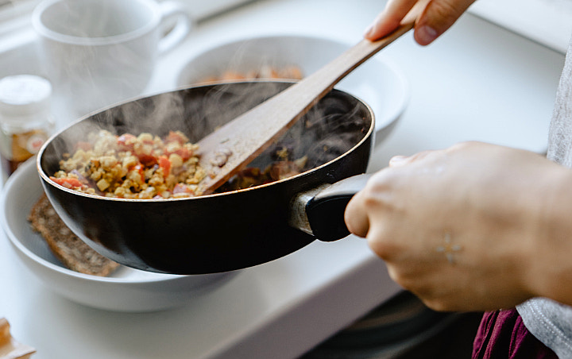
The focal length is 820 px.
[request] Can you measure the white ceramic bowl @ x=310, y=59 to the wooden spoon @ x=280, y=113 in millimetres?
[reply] 257 mm.
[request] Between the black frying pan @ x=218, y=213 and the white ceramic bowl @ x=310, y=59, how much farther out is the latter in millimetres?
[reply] 350 mm.
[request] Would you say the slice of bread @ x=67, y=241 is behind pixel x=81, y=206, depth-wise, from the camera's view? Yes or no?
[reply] Yes.
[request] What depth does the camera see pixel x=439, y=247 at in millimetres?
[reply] 413 mm.
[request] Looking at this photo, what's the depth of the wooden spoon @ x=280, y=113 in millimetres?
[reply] 592 mm.
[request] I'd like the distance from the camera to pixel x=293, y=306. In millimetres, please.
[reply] 594 mm.
